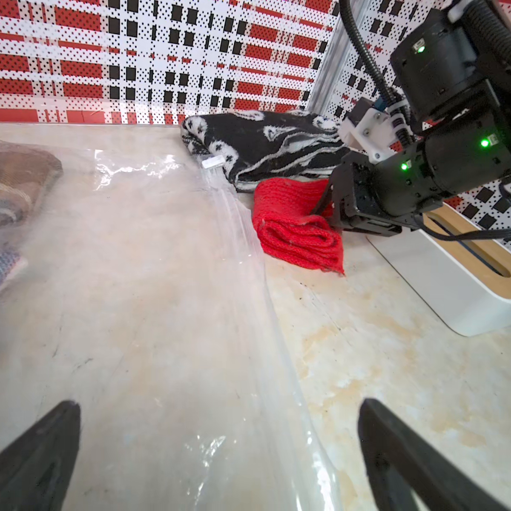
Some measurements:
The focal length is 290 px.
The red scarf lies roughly 272 millimeters from the fingertips.
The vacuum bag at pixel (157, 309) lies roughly 179 millimeters from the fingertips.
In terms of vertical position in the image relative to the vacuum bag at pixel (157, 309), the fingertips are further down.
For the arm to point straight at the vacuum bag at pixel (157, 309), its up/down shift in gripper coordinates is 77 millimeters down.
